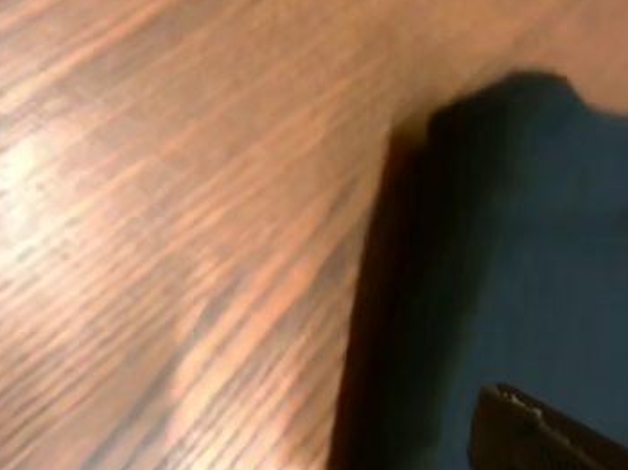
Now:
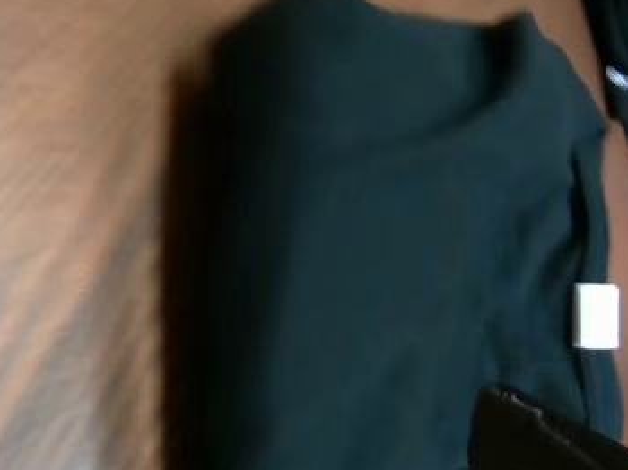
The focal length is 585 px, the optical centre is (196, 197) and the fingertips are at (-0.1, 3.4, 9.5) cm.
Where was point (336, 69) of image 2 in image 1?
[544, 151]
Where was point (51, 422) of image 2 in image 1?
[258, 387]
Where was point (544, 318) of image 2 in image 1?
out of view
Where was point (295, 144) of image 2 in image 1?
[496, 208]
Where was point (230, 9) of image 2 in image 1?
[451, 87]
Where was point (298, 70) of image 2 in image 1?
[510, 148]
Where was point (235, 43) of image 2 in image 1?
[456, 118]
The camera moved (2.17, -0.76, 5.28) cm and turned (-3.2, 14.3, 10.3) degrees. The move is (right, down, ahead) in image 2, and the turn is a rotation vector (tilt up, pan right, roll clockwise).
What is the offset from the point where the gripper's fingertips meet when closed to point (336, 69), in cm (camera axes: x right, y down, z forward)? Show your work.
Same point in image 1: (544, 151)
Lens distortion: small, but there's too little parallax to triangulate reliably
Depth by eye ≈ 16.9 cm
Right of the camera = (x - centre x) × depth / focal length = (336 - 196) × 16.9 / 585 = 4.0 cm
Down from the camera = (y - centre y) × depth / focal length = (69 - 197) × 16.9 / 585 = -3.7 cm
From the fingertips = (right, down, depth) - fingertips = (4.0, -3.7, 16.9) - (-0.1, 3.4, 9.5) = (4.1, -7.1, 7.4) cm
Would the fingertips close on that exact spot? no
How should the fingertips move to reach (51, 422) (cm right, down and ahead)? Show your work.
Same point in image 1: (258, 387)
Lens distortion: small
With the camera's turn undone = (258, 387) rotated by (3.2, -14.3, -10.3) degrees = (142, 350)
Parallax in x = 142 - 51 = 91 px
Pixels from centre = 142 - 196 = -54 px
Depth = (focal length × move right - pixels from centre × move ahead) / parallax = (585 × 2.17 - (-54) × 5.28) / 91 = (1269.45 - (-285.12)) / 91 = 1554.57 / 91 = 17.1 cm
Right of the camera = (x - centre x) × depth / focal length = (51 - 196) × 17.1 / 585 = -4.2 cm
Down from the camera = (y - centre y) × depth / focal length = (422 - 197) × 17.1 / 585 = 6.6 cm
From the fingertips = (right, down, depth) - fingertips = (-4.2, 6.6, 17.1) - (-0.1, 3.4, 9.5) = (-4.1, 3.2, 7.6) cm
Would the fingertips close on that exact spot? no
